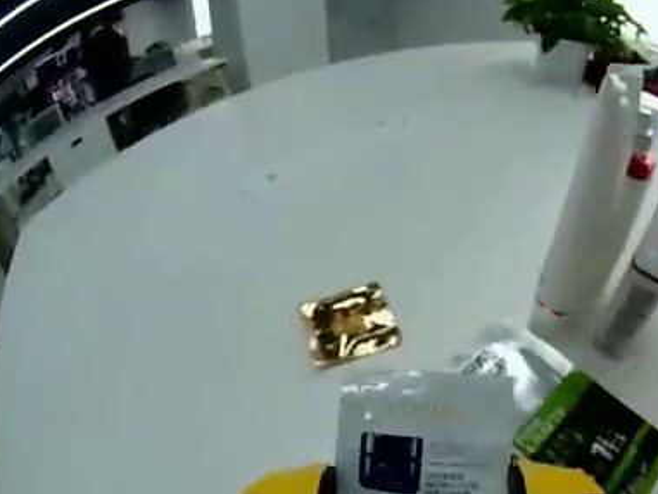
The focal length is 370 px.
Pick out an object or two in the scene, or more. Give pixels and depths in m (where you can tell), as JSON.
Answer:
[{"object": "potted plant", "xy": [574, 11]}, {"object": "clear sachet", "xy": [422, 453]}, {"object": "big round white table", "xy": [202, 232], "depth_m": 0.400}]

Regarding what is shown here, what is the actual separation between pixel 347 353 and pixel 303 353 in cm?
3.3

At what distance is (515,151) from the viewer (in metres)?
0.44

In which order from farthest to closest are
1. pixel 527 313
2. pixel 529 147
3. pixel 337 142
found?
pixel 337 142, pixel 529 147, pixel 527 313

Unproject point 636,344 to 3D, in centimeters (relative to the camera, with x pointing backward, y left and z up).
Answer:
(-19.1, -22.3, -6.4)

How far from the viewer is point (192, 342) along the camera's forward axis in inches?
10.89

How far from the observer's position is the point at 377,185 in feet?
1.33

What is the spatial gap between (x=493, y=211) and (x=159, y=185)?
0.49 meters

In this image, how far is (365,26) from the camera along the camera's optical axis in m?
2.77

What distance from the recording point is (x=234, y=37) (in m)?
2.23

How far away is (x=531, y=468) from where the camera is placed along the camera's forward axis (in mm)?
77

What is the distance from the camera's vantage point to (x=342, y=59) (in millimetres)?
3140

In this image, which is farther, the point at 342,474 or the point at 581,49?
the point at 581,49

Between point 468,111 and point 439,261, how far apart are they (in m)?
0.40

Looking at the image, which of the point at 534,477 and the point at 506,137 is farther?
the point at 506,137

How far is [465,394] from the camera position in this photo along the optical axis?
0.12 meters

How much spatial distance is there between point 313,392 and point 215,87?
2.55m

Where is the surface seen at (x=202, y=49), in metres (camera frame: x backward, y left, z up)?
(-3.722, 1.600, 2.366)
